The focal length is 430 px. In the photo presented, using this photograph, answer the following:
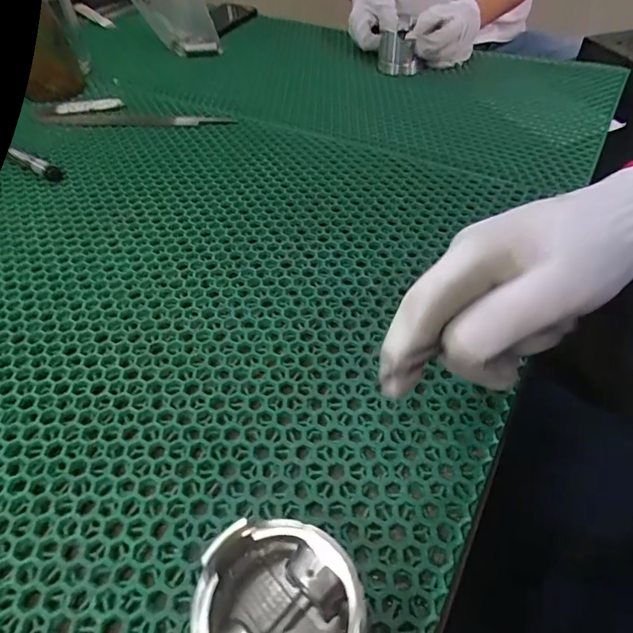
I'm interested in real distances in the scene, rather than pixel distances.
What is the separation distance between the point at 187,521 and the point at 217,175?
0.323 m

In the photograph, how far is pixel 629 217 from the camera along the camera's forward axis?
0.616 ft

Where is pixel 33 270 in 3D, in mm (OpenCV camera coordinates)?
(-227, -37, 349)

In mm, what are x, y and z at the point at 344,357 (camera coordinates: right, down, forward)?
(19, 27, 289)

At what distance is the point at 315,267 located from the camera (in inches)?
13.42

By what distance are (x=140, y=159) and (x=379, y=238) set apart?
27.3 centimetres

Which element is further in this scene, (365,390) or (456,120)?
(456,120)

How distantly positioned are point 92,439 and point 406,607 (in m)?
0.191

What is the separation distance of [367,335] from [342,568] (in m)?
0.154

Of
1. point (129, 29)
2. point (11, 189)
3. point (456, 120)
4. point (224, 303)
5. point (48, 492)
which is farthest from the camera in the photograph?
point (129, 29)

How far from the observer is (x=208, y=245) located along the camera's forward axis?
36.2 cm

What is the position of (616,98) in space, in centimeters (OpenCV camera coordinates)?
(36.2, -26.3, 52.4)

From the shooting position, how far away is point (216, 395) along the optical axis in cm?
27.1

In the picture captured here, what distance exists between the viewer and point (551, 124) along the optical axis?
496 millimetres

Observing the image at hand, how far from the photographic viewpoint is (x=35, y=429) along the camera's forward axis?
25.9 cm

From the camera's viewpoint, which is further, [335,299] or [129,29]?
[129,29]

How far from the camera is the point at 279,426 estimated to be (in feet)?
0.838

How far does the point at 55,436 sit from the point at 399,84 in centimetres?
55.3

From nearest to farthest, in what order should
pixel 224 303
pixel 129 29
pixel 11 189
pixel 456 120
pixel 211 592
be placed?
pixel 211 592 < pixel 224 303 < pixel 11 189 < pixel 456 120 < pixel 129 29

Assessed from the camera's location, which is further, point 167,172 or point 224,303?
point 167,172

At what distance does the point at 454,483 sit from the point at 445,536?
27 mm

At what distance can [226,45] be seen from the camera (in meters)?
0.639

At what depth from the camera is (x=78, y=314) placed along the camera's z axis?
1.039 feet
